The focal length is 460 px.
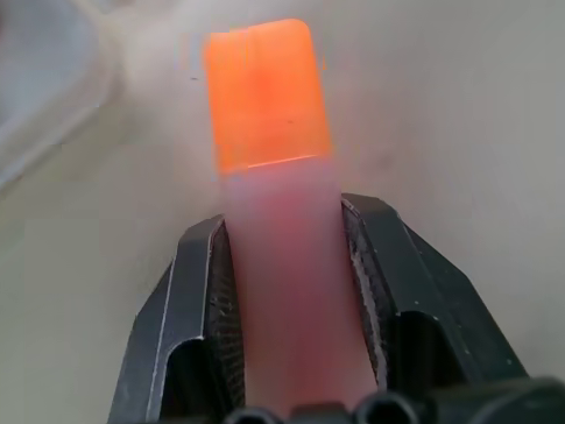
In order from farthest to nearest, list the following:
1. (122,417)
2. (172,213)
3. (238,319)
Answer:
(172,213) > (238,319) > (122,417)

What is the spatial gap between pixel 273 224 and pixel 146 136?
0.174 ft

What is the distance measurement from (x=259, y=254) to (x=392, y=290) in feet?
0.097

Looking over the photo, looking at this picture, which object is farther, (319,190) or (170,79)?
(170,79)

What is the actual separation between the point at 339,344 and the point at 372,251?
2.4cm

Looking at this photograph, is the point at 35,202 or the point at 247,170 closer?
the point at 247,170

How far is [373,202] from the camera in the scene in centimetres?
9.0

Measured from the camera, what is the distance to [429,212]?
112 mm

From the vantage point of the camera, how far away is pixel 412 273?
0.231 feet

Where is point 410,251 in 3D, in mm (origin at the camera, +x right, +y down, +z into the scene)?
(20, 6, 74)

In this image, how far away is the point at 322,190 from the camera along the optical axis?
9.1cm

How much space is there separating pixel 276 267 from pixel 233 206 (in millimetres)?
15

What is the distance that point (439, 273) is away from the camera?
0.071 metres

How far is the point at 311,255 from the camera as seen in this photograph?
0.293 feet

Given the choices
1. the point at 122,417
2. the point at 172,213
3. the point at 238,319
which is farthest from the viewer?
the point at 172,213

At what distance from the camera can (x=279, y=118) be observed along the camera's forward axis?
0.093 meters

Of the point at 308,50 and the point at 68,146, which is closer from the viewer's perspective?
the point at 308,50

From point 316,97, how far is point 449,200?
0.142 ft

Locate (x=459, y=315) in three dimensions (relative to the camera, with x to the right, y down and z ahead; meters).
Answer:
(0.024, 0.014, 0.066)

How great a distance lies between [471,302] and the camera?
67 mm

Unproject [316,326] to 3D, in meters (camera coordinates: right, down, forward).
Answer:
(0.006, 0.022, 0.088)

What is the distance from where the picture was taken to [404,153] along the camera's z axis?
0.116 metres
